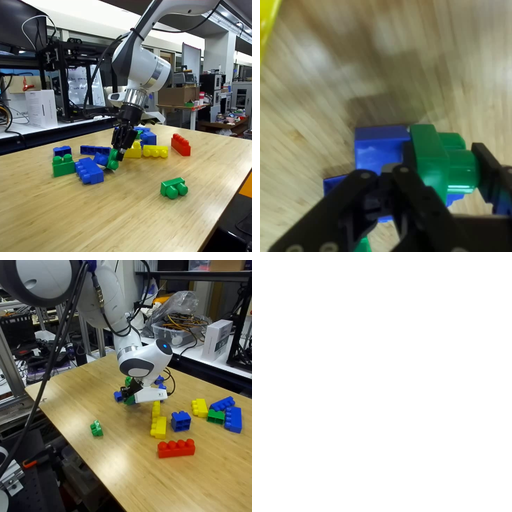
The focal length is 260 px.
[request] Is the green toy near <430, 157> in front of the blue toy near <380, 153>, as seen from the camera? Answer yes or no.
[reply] yes
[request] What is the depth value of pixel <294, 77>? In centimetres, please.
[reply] 15.2
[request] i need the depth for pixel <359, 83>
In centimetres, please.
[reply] 16.2
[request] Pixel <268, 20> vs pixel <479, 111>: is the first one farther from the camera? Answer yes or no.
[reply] no
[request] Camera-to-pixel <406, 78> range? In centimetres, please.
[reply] 16.6
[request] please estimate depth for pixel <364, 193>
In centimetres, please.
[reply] 10.7
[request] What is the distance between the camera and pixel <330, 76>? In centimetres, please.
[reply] 15.6
